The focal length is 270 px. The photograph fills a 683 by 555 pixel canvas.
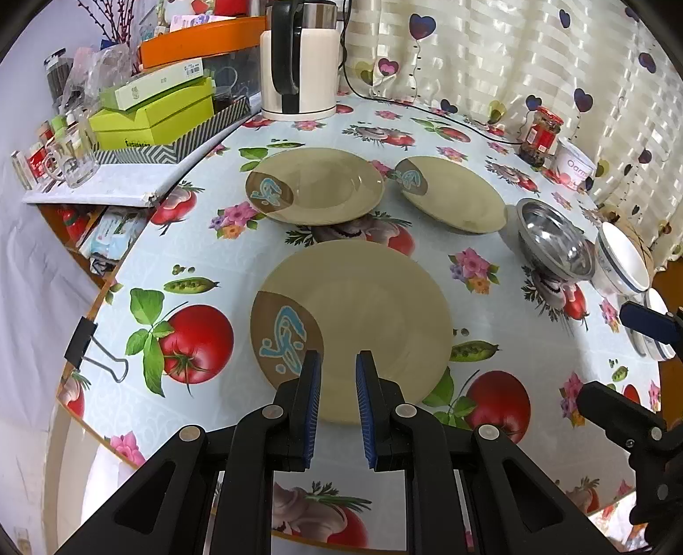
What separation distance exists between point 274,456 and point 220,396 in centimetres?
12.4

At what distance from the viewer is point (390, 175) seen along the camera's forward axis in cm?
32.6

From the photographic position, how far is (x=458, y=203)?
0.299 m

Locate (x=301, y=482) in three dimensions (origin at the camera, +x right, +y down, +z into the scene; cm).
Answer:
(-2.5, 12.8, 13.3)

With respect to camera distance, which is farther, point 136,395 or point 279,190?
point 279,190

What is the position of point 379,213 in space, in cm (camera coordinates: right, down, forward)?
(4.0, -6.7, 27.9)

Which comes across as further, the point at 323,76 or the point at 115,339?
the point at 323,76

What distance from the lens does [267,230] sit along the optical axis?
25.4 centimetres

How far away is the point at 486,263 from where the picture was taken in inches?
9.95

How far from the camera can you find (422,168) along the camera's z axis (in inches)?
12.74

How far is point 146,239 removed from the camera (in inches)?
9.41

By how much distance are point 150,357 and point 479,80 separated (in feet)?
2.453

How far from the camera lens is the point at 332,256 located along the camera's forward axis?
0.227 metres

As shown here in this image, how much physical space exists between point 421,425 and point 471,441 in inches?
0.69

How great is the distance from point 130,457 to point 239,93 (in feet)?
2.194

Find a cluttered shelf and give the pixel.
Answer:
(104,189)

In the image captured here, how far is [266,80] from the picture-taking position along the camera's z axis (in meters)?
0.371
